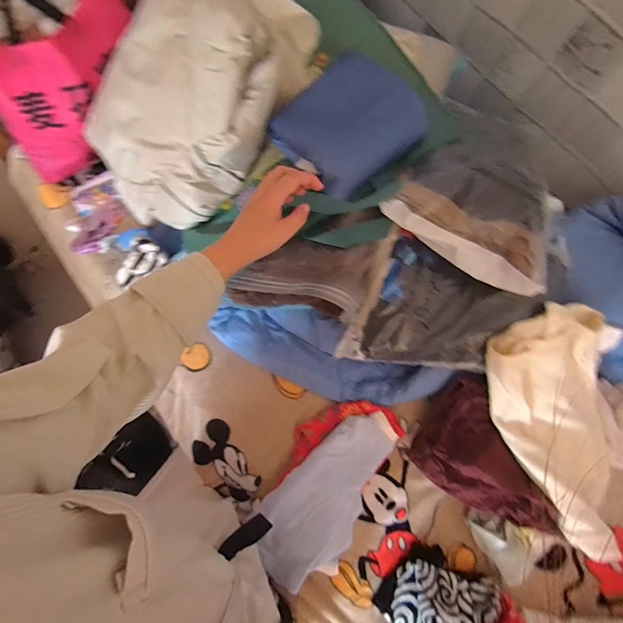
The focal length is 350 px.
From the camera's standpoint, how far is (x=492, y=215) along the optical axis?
0.464 m

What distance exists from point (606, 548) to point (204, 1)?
931mm

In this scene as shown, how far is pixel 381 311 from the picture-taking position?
55.2 cm

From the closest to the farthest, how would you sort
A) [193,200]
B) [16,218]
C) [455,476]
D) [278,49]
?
1. [278,49]
2. [193,200]
3. [455,476]
4. [16,218]

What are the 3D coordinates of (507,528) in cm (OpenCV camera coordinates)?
(35.3, 39.0, 62.1)

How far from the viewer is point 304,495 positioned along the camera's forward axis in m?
0.610

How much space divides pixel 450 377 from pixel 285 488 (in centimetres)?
36.0

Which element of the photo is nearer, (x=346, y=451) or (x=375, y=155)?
(x=375, y=155)

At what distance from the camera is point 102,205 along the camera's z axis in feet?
2.403

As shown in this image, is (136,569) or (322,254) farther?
(322,254)

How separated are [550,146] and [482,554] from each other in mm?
844

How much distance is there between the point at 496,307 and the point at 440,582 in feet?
1.512

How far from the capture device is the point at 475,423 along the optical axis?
60.3 cm

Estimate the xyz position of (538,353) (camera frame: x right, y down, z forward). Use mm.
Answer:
(361, 67, 548)

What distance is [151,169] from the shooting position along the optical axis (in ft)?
1.682

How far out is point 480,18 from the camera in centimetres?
72.9

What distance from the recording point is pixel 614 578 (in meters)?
0.609

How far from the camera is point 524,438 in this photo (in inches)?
22.90

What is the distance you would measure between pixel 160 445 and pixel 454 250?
1.034 metres

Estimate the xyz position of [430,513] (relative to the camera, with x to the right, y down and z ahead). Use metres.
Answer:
(0.219, 0.372, 0.637)

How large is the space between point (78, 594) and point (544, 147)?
1.012 meters

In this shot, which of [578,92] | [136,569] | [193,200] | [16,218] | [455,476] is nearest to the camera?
[136,569]

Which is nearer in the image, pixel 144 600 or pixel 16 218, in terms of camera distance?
pixel 144 600
